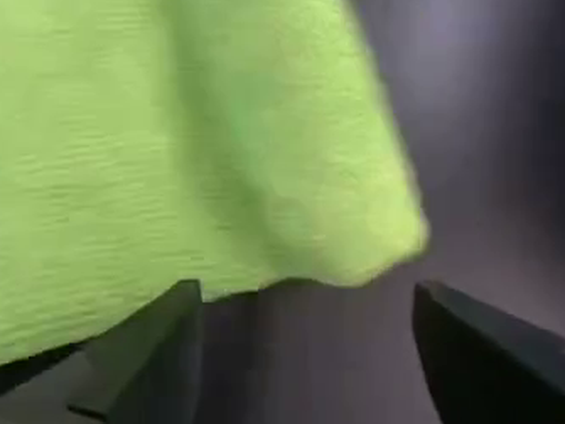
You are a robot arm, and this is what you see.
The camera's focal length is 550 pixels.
The towel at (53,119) lies ahead of the gripper tips, along the gripper axis, by 2.9 centimetres.
Pointing the TCP at the towel means moving it in the image up.
The towel is positioned to the gripper's left.
